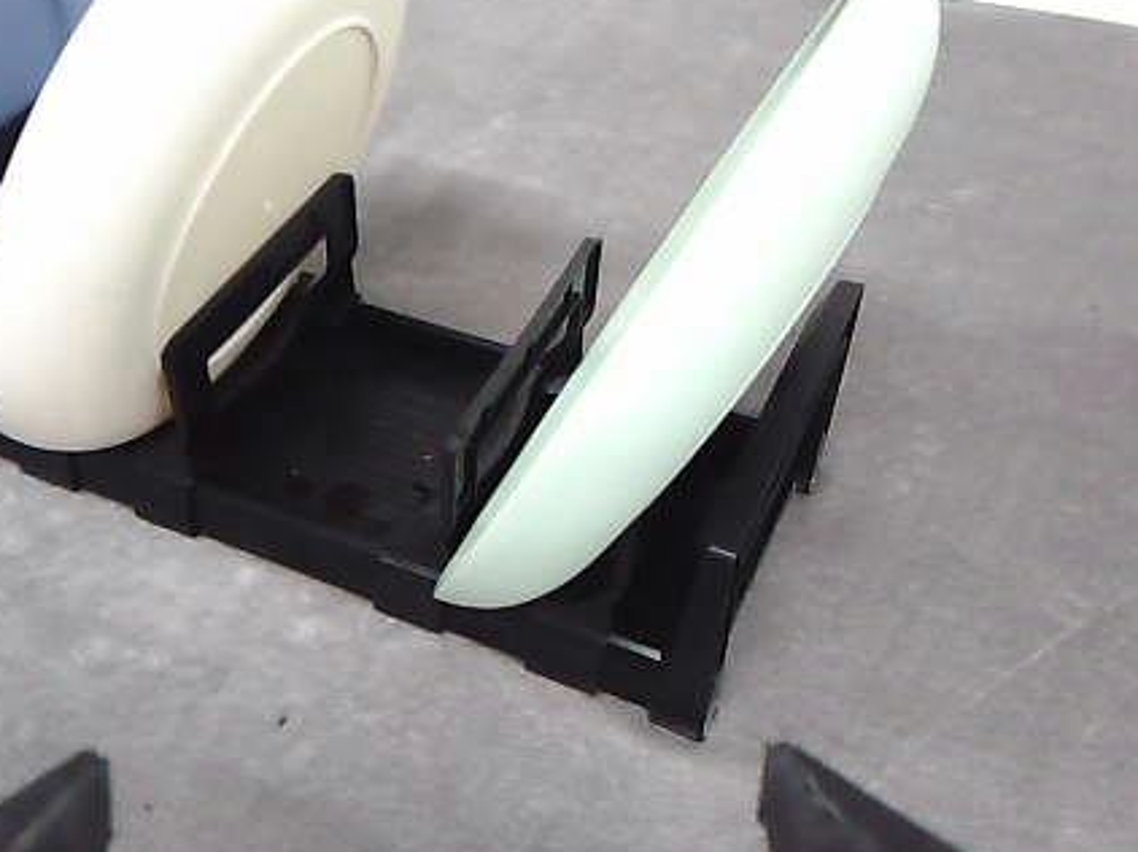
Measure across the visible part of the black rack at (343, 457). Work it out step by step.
Actual size ≈ 12.9 cm
Edge pixels: (208, 535), (348, 179)
Size in pixels = sqrt((348 - 208)^2 + (535 - 179)^2) = 383 px
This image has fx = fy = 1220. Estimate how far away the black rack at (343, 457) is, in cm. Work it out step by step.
Depth = focal length * actual size / size in pixels = 1220 * 12.9 / 383 = 41.1 cm
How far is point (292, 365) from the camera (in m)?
0.438
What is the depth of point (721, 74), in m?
0.590
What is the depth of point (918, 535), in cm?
38.9
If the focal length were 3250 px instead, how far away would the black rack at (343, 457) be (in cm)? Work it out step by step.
Depth = focal length * actual size / size in pixels = 3250 * 12.9 / 383 = 109.5 cm
